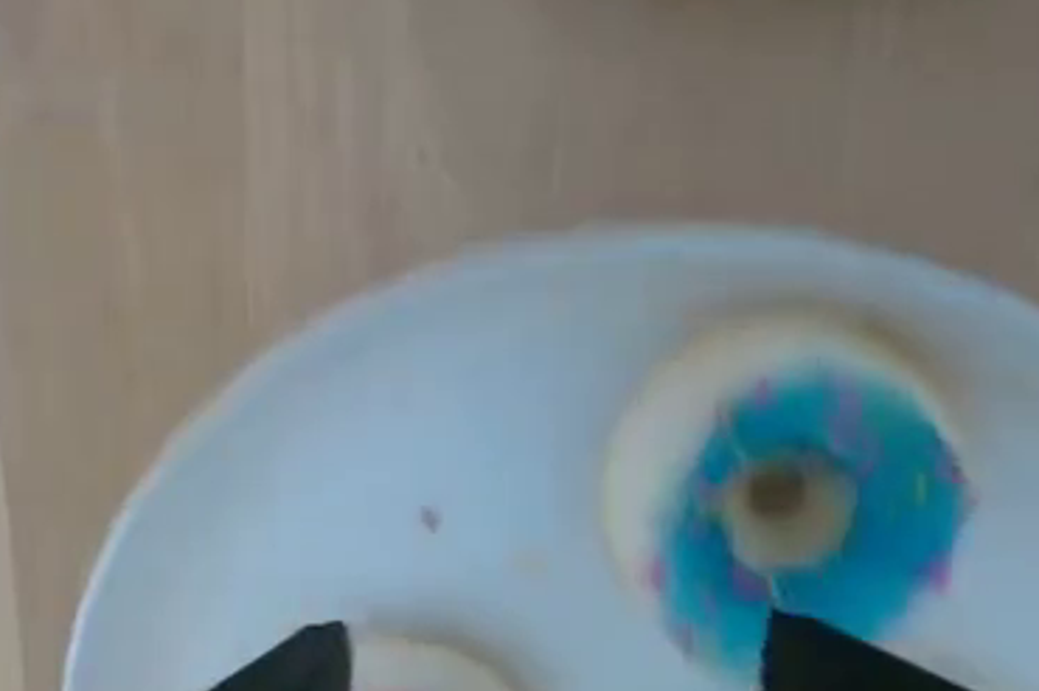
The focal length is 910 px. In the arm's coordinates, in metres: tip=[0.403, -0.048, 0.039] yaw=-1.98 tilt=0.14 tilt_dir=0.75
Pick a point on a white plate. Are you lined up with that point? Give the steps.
White plate: at (400, 448)
Spot straight below the gripper: (560, 522)
Offset right in the picture ≈ -0.026 m
Offset up in the picture ≈ 0.013 m
Picture right, in the arm's axes = (cos(yaw), sin(yaw)) = (cos(-1.98), sin(-1.98)) = (-0.398, -0.917)
Picture up, in the arm's axes = (-sin(yaw), cos(yaw)) = (0.917, -0.398)
Move = offset right × picture right + offset up × picture up = -0.026 × (-0.398, -0.917) + 0.013 × (0.917, -0.398) = (0.022, 0.019) m
New position = tip + move = (0.403, -0.048) + (0.022, 0.019) = (0.425, -0.029) m
Length of the move = √(0.022² + 0.019²) = 0.029 m
Lined up (within 0.02 m)? 0.029 ≥ 0.02, so no
